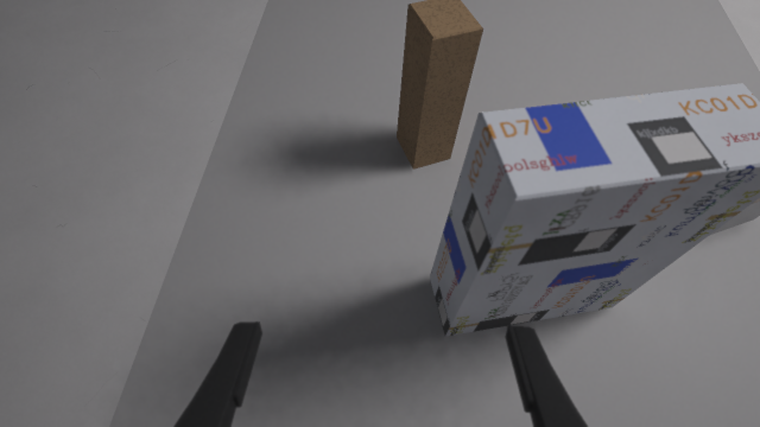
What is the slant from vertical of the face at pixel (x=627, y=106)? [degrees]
90°

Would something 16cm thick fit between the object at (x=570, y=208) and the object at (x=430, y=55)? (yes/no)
No

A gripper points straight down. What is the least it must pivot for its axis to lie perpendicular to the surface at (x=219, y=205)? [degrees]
0°

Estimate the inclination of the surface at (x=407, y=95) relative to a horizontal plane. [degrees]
90°

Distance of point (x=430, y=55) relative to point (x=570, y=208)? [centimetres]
11cm

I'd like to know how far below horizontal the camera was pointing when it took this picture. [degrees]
58°

